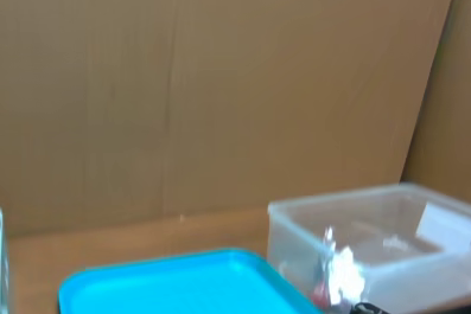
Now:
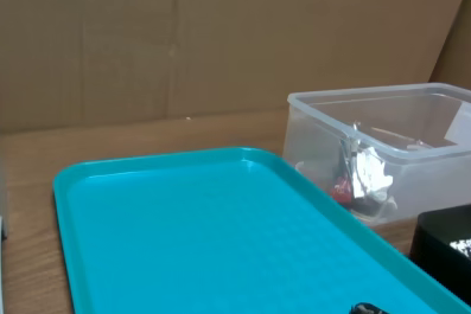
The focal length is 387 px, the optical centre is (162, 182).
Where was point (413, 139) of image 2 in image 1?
[388, 234]
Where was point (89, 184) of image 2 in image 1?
[91, 292]
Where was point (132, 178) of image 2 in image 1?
[130, 285]
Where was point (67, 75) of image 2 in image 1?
[71, 186]
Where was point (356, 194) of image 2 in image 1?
[332, 300]
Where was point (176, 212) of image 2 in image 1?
out of view
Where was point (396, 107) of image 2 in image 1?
[369, 207]
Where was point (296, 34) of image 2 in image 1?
[275, 141]
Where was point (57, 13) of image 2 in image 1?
[64, 136]
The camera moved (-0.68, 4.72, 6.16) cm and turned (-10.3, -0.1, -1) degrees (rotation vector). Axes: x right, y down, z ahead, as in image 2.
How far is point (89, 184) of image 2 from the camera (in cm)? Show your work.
Match in image 1: (91, 292)
Lens distortion: small
Without the rotation = (91, 292) rotated by (10.3, 0.1, 1) degrees = (93, 219)
Disparity in y = 219 - 184 = 35 px
Pixels from centre = 219 - 182 = 37 px
Depth = (focal length * move down - pixels from centre * move ahead) / disparity = (387 * 4.72 - 37 * 6.16) / 35 = (1826.64 - 227.92) / 35 = 1598.72 / 35 = 45.7 cm
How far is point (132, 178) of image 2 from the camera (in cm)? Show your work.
Match in image 1: (130, 285)
Lens distortion: small
Without the rotation = (130, 285) rotated by (10.3, 0.1, 1) degrees = (131, 213)
Disparity in y = 213 - 178 = 35 px
Pixels from centre = 213 - 182 = 31 px
Depth = (focal length * move down - pixels from centre * move ahead) / disparity = (387 * 4.72 - 31 * 6.16) / 35 = (1826.64 - 190.96) / 35 = 1635.68 / 35 = 46.7 cm
